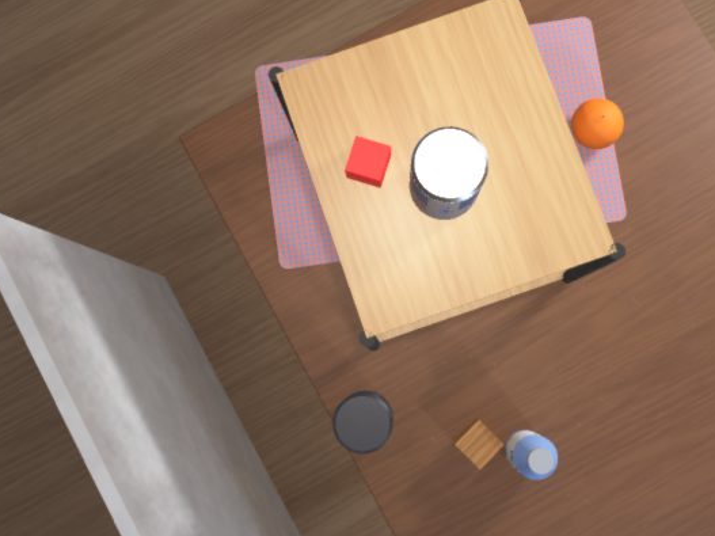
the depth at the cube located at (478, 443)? The cube located at (478, 443) lies at roughly 1.131 m from the camera.
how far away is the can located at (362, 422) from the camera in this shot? Looking through the camera, the can located at (362, 422) is about 1.075 m away.
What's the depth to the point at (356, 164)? The distance from the camera to the point at (356, 164) comes out to 0.906 m.
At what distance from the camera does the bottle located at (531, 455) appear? From the viewpoint of this photo, the bottle located at (531, 455) is 1.041 m away.
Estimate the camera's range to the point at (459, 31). The photo places the point at (459, 31) at a depth of 0.957 m.
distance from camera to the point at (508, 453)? The estimated depth of the point at (508, 453) from the camera is 1.139 m.
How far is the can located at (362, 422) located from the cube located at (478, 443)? Between the can located at (362, 422) and the cube located at (478, 443), the distance is 0.162 m.
